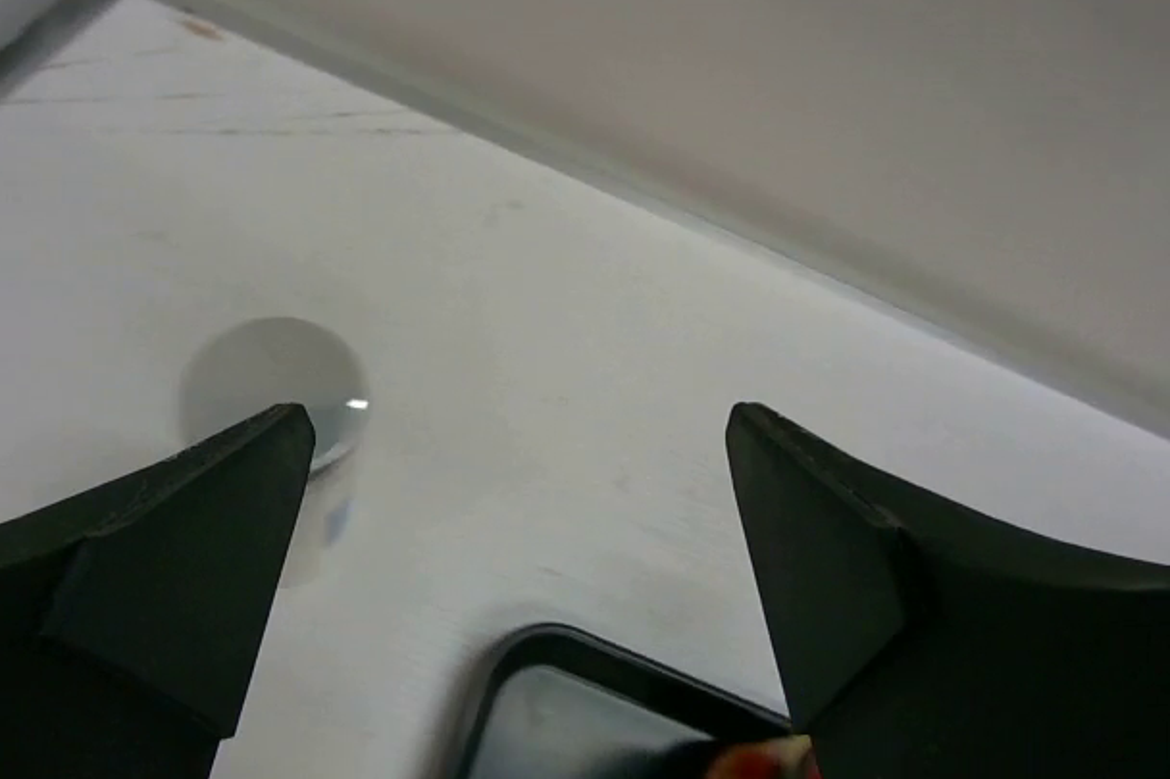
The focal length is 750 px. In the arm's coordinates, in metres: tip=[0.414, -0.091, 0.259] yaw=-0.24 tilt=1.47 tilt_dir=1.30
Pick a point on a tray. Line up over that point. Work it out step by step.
Tray: at (564, 710)
Going straight down, the gripper lands at: (368, 654)
Error right in the image ≈ 0.094 m
Error up in the image ≈ -0.020 m
Image right, in the arm's axes = (cos(yaw), sin(yaw)) = (cos(-0.24), sin(-0.24)) = (0.971, -0.238)
Image up, in the arm's axes = (-sin(yaw), cos(yaw)) = (0.238, 0.971)
Move = error right * image right + error up * image up = 0.094 * (0.971, -0.238) + (-0.020) * (0.238, 0.971) = (0.087, -0.042) m
Target = tip + move = (0.414, -0.091) + (0.087, -0.042) = (0.501, -0.133) m
Distance to move = sqrt(0.087^2 + (-0.042)^2) = 0.097 m
Lined up before moving (within 0.02 m)? 0.097 >= 0.02, so no
